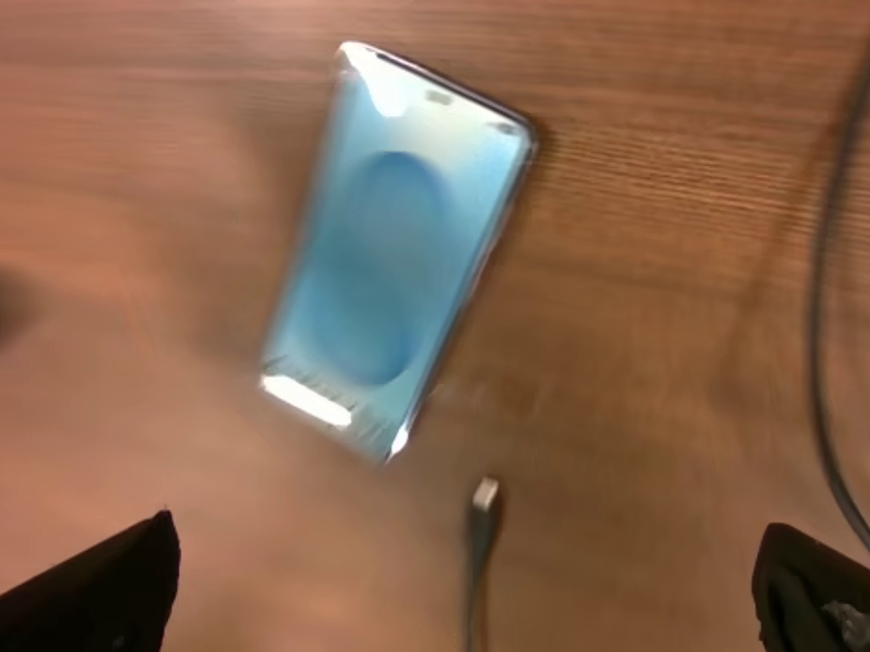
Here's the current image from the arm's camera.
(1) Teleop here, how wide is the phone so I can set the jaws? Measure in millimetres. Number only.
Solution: 70
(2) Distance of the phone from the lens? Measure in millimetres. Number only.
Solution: 203
